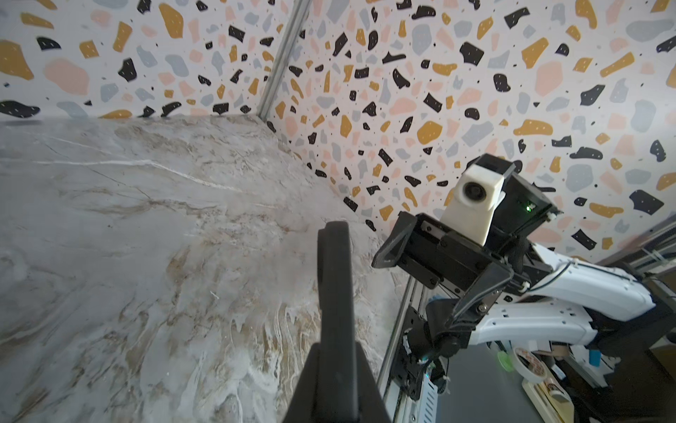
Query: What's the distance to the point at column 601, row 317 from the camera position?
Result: 37.9 centimetres
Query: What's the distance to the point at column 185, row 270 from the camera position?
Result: 37.7 centimetres
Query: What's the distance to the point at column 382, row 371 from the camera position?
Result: 46.4 centimetres
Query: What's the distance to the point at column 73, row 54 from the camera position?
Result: 39.9 centimetres
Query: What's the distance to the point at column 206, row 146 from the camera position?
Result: 57.9 centimetres
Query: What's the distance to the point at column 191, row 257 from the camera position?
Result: 39.6 centimetres
